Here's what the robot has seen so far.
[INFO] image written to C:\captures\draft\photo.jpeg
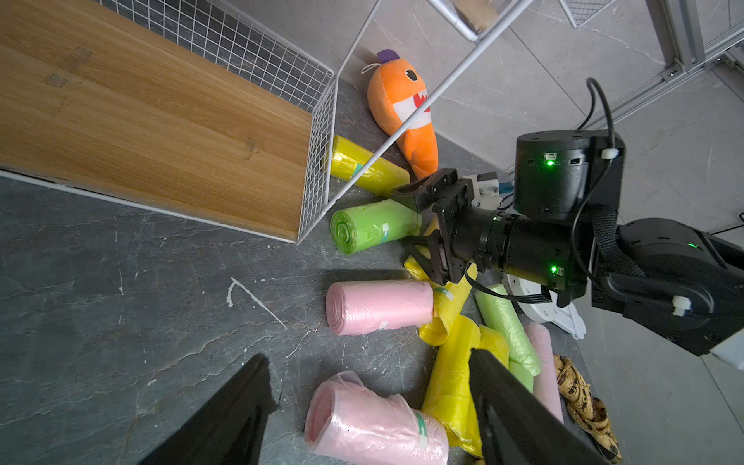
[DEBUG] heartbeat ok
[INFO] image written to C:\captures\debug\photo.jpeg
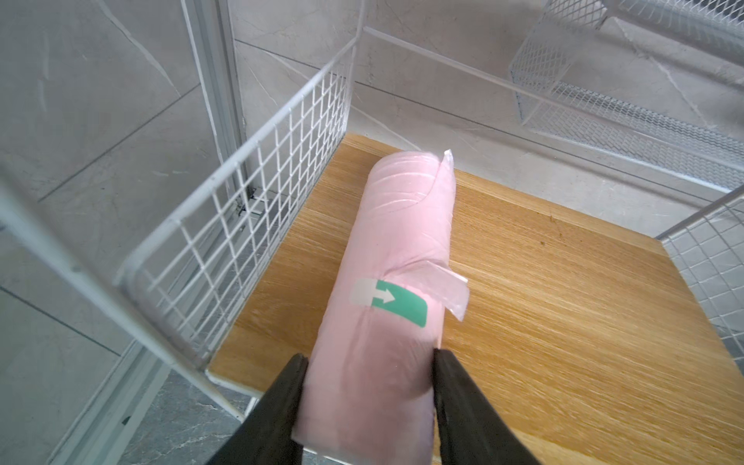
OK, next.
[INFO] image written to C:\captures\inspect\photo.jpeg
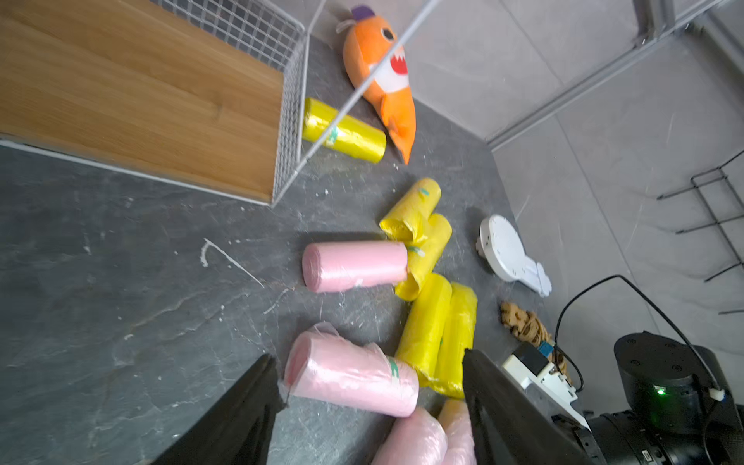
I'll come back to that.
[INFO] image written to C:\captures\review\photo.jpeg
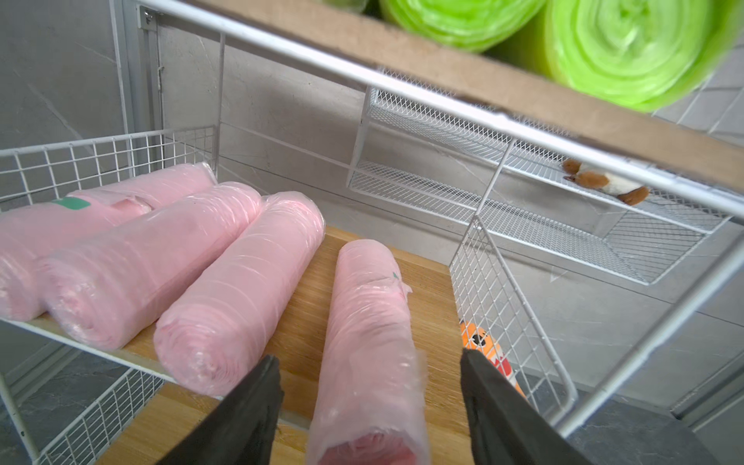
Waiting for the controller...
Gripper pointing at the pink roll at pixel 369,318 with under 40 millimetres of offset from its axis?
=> yep
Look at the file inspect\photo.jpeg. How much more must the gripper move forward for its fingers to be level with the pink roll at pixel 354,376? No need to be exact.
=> I'd say 91 millimetres.
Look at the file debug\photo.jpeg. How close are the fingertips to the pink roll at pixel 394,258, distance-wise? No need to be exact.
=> approx 39 millimetres
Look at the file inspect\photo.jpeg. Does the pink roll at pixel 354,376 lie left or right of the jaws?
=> Looks like left.
